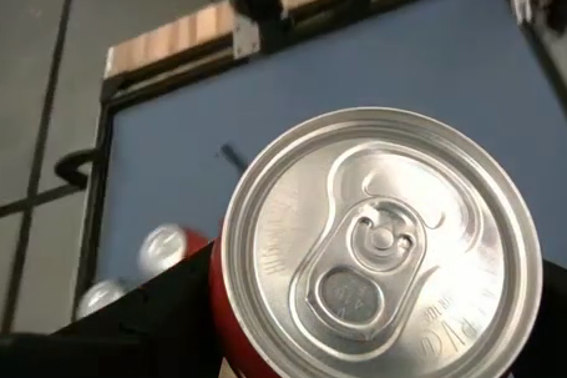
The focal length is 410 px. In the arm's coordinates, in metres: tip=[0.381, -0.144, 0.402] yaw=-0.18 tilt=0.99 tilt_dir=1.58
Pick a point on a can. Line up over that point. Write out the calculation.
Can: pixel (380, 257)
Spot straight below the gripper: (358, 256)
Offset right in the image ≈ 0.010 m
Offset up in the image ≈ -0.017 m
Image right, in the arm's axes = (cos(yaw), sin(yaw)) = (cos(-0.18), sin(-0.18)) = (0.984, -0.179)
Image up, in the arm's axes = (-sin(yaw), cos(yaw)) = (0.179, 0.984)
Move = offset right × image right + offset up × image up = 0.010 × (0.984, -0.179) + (-0.017) × (0.179, 0.984) = (0.007, -0.019) m
Goal = tip + move = (0.381, -0.144) + (0.007, -0.019) = (0.388, -0.163) m
Length of the move = √(0.007² + (-0.019)²) = 0.02025 m
Lined up already (within 0.02 m)? 0.02025 ≥ 0.02, so no
